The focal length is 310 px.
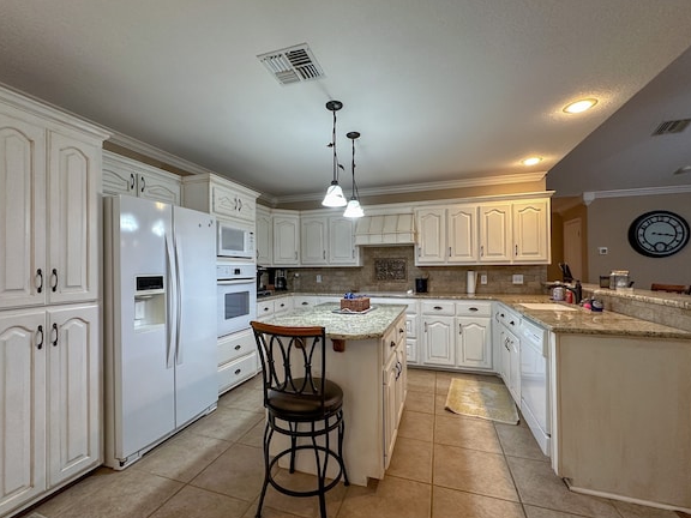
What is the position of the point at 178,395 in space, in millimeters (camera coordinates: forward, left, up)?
(2374, 1341, -1089)

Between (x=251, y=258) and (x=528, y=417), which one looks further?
(x=251, y=258)

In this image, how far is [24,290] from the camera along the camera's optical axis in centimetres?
160

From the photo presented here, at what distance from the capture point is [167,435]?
229cm

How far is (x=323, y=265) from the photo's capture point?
481cm

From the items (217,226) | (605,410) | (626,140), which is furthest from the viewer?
(626,140)

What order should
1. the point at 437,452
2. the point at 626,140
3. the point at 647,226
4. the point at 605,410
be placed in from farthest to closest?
the point at 647,226 → the point at 626,140 → the point at 437,452 → the point at 605,410

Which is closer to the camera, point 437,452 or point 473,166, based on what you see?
point 437,452

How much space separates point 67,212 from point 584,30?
9.91ft

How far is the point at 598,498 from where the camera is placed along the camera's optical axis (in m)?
1.80

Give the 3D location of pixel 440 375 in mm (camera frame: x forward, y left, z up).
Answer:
(3774, -1144, -1429)

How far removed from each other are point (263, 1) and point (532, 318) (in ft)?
8.17

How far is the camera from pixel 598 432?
183cm

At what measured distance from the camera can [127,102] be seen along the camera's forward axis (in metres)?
2.19

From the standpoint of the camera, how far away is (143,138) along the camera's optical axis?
2810 millimetres

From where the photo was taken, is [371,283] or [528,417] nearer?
[528,417]

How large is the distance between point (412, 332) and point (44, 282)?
3538mm

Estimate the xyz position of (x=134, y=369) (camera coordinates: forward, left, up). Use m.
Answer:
(2.05, 1.46, -0.77)

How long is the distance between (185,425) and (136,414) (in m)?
0.53

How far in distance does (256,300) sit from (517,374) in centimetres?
281

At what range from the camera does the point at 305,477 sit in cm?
193

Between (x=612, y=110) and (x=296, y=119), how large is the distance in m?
2.44

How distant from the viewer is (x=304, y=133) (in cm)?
280
